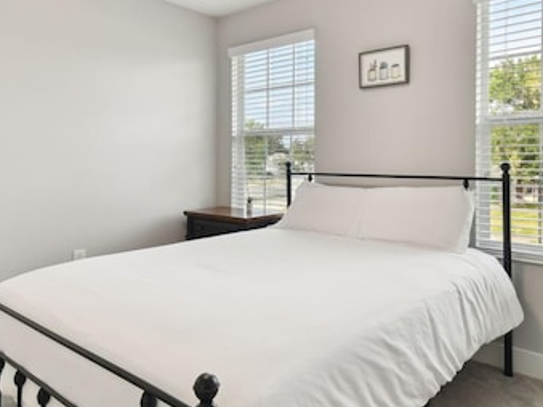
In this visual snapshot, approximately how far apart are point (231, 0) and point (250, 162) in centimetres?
133

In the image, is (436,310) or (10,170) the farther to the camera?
(10,170)

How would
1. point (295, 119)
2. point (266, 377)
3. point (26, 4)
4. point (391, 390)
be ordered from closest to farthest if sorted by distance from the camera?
point (266, 377)
point (391, 390)
point (26, 4)
point (295, 119)

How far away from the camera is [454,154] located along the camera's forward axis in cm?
286

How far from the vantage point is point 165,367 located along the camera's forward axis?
4.01ft

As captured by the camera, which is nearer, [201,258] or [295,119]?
[201,258]

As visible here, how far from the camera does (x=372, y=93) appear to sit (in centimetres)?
321

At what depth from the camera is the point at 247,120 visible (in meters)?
4.11

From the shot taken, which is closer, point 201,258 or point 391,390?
point 391,390

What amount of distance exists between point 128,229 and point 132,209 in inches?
6.3

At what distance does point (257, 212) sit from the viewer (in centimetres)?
392

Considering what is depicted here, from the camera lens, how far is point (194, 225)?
3.80 meters

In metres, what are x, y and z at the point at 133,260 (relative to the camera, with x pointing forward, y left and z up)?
(2.19, 0.62, -0.25)

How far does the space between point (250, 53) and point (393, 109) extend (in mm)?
1470

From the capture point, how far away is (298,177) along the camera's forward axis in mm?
3706

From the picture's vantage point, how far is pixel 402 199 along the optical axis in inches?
109

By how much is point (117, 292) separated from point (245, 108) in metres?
2.67

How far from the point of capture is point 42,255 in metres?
3.17

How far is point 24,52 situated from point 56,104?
1.22 ft

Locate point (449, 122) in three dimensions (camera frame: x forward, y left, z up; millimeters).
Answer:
(2869, -1087, 497)

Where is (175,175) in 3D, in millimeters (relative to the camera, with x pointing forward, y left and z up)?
(3966, 796, 239)

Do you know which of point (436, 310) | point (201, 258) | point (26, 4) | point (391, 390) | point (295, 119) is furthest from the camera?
point (295, 119)

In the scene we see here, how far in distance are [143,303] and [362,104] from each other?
87.4 inches
